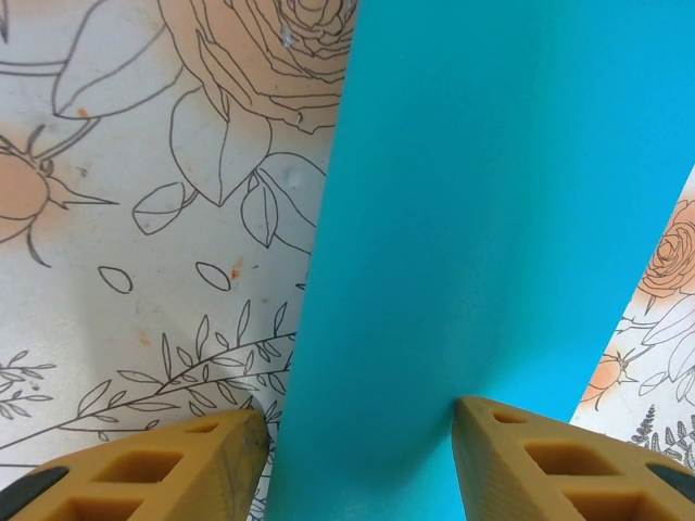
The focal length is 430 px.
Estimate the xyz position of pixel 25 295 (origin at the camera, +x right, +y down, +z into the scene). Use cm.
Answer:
(-5.1, 0.6, 6.8)

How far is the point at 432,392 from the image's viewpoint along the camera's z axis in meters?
0.090

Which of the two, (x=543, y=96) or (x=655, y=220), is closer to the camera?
(x=543, y=96)

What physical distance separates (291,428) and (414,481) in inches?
1.39

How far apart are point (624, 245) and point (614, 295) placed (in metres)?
0.013

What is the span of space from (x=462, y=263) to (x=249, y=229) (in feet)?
0.131

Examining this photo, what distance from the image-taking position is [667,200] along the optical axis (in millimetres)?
96

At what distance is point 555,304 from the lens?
9.6cm

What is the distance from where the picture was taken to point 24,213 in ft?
0.208

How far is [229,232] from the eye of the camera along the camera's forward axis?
7.4 centimetres

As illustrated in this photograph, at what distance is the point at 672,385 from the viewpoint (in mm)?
131

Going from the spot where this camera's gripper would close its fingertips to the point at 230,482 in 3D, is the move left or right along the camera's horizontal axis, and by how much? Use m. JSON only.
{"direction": "left", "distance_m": 0.023}

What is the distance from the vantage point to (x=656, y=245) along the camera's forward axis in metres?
0.101

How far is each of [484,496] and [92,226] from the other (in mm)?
80

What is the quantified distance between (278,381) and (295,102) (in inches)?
2.14

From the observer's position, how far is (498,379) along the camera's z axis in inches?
3.89

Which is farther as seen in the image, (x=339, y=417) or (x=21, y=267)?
(x=339, y=417)

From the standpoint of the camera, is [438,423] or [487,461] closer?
[487,461]

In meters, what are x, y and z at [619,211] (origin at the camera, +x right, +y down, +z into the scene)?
(0.060, -0.011, 0.092)

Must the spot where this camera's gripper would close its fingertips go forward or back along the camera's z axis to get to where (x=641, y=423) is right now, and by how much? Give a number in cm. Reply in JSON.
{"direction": "forward", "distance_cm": 4.0}

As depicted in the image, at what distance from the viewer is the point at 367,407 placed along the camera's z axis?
0.087 metres

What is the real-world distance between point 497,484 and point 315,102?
0.069m

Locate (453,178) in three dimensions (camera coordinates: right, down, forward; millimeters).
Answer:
(20, -15, 76)

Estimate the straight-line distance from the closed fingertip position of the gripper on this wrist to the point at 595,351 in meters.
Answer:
0.066

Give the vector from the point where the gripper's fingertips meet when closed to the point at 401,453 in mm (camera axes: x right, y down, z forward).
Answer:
(11, 8, 1)
